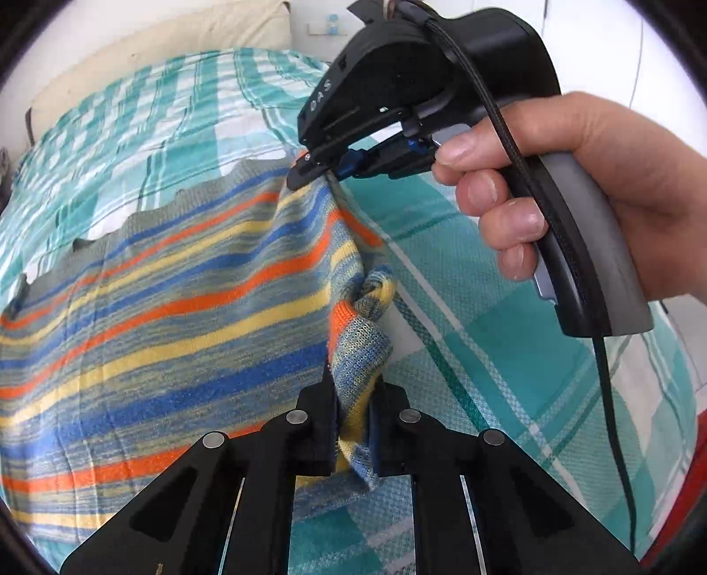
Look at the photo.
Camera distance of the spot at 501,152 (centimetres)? 7.8 cm, roughly.
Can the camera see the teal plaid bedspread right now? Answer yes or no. Yes.
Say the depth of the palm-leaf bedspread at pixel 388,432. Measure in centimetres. There isn't a palm-leaf bedspread in this view.
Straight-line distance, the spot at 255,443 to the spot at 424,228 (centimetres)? ~17.3 cm
